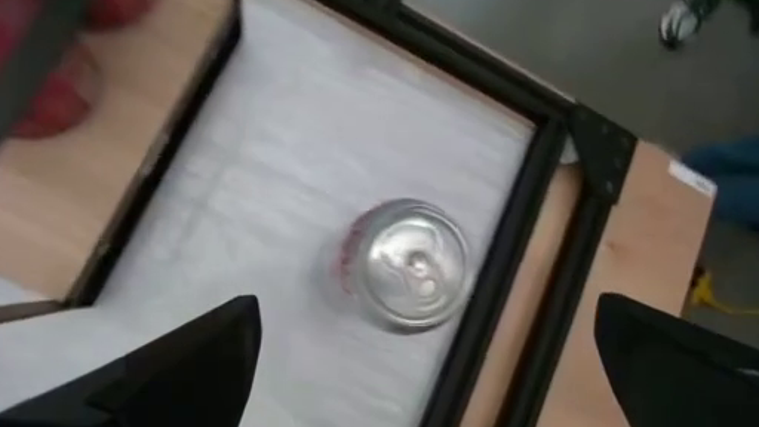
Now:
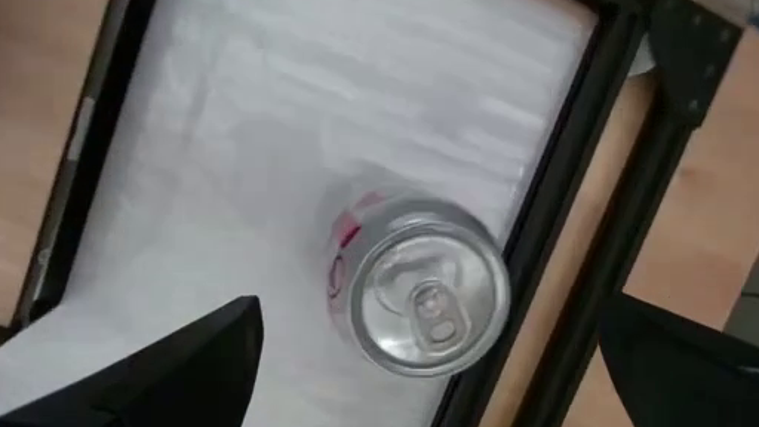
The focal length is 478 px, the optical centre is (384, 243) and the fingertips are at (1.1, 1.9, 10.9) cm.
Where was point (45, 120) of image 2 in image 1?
[131, 142]
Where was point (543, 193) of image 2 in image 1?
[499, 248]
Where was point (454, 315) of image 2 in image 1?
[435, 279]
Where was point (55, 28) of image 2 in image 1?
[156, 84]
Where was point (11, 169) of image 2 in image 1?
[97, 175]
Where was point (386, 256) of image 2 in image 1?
[387, 229]
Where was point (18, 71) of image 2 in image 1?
[122, 109]
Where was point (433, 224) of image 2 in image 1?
[421, 211]
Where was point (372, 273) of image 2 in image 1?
[378, 238]
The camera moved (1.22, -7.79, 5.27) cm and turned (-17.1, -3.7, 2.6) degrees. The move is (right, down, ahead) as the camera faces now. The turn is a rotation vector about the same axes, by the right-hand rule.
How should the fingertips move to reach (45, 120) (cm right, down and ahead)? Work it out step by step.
Same point in image 1: (131, 142)
Lens distortion: small
With the camera's turn undone = (131, 142) rotated by (17.1, 3.7, -2.6) degrees = (136, -3)
Shift in y = -3 - 120 = -123 px
Pixels from centre = -3 - 243 = -246 px
Depth = (focal length · move down - pixels from centre · move ahead) / shift = (478 · (-7.79) - (-246) · 5.27) / (-123) = (-3723.62 - (-1296.42)) / (-123) = -2427.2 / (-123) = 19.7 cm
Right of the camera ≈ -14.2 cm
Down from the camera ≈ -5.1 cm
From the fingertips = (right, down, depth) - fingertips = (-14.2, -5.1, 19.7) - (1.1, 1.9, 10.9) = (-15.3, -7.0, 8.8) cm
Between the fingers? no
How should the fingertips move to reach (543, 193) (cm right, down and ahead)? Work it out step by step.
Same point in image 1: (499, 248)
Lens distortion: small
With the camera's turn undone = (499, 248) rotated by (17.1, 3.7, -2.6) degrees = (535, 94)
Shift in y = 94 - 193 = -99 px
Pixels from centre = 94 - 243 = -149 px
Depth = (focal length · move down - pixels from centre · move ahead) / shift = (478 · (-7.79) - (-149) · 5.27) / (-99) = (-3723.62 - (-785.23)) / (-99) = -2938.39 / (-99) = 29.7 cm
Right of the camera = (x - centre x) · depth / focal length = (543 - 384) · 29.7 / 478 = 9.9 cm
Down from the camera = (y - centre y) · depth / focal length = (193 - 243) · 29.7 / 478 = -3.1 cm
From the fingertips = (right, down, depth) - fingertips = (9.9, -3.1, 29.7) - (1.1, 1.9, 10.9) = (8.8, -5.0, 18.8) cm
Between the fingers? no
